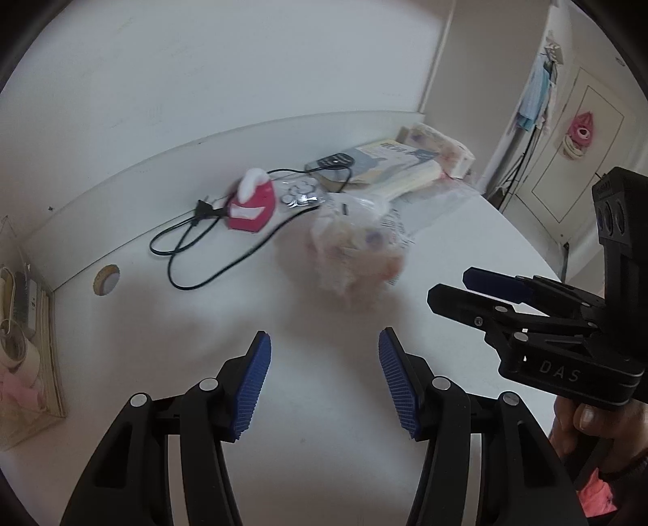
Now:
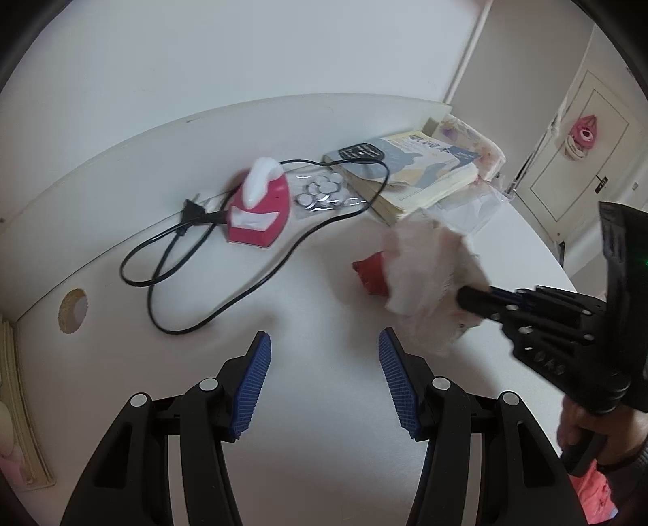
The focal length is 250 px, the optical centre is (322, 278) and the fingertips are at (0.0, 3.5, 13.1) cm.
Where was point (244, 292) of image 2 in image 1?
[239, 259]
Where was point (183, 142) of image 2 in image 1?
[195, 158]
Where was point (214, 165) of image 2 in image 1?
[218, 174]
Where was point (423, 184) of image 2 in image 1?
[382, 182]
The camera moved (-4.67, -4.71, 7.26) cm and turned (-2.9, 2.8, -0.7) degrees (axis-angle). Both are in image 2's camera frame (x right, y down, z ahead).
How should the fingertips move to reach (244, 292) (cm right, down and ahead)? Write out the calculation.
In image 1: (239, 259)
Lens distortion: small
Corrected for the turn = (239, 259) rotated by (2.9, -2.8, 0.7) degrees = (225, 245)
Parallax in y = 245 - 292 = -47 px
Pixels from centre = 245 - 278 = -33 px
Depth = (focal length * move down - pixels from centre * move ahead) / parallax = (250 * (-4.71) - (-33) * 7.26) / (-47) = (-1177.5 - (-239.58)) / (-47) = -937.92 / (-47) = 20.0 cm
Right of the camera: about -6.4 cm
Down from the camera: about 1.2 cm
Offset = (right, down, depth) - fingertips = (-6.4, 1.2, 20.0) - (0.0, 3.5, 13.1) = (-6.4, -2.3, 6.9) cm
If I closed now, would that point be between the fingertips? no
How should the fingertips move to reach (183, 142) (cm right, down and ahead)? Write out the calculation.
In image 1: (195, 158)
Lens distortion: too large to triangulate
Depth: about 17.9 cm
Right of the camera: about -12.8 cm
Down from the camera: about -12.6 cm
Offset = (right, down, depth) - fingertips = (-12.8, -12.6, 17.9) - (0.0, 3.5, 13.1) = (-12.8, -16.1, 4.8) cm
If I closed now, would that point be between the fingertips? no
